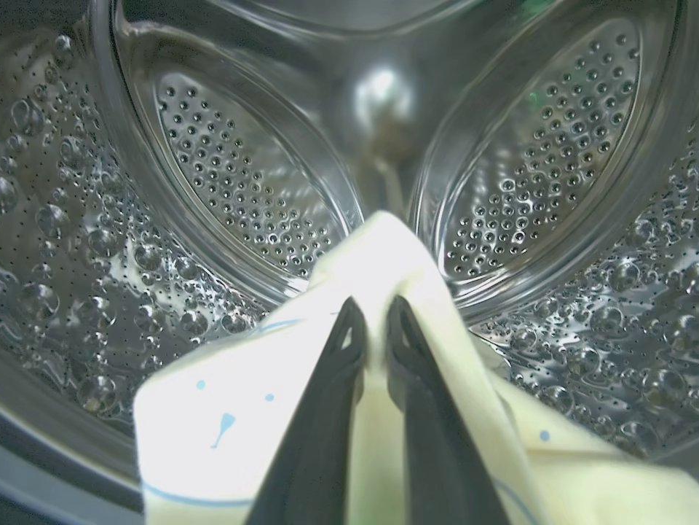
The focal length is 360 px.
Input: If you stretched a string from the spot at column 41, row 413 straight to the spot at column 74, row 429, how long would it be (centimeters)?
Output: 1.6 centimeters
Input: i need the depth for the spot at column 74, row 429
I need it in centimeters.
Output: 16.9 centimeters
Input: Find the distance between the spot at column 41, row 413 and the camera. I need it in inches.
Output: 6.4 inches
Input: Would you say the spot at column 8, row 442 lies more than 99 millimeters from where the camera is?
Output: Yes
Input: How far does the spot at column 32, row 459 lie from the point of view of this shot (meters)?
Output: 0.150 meters
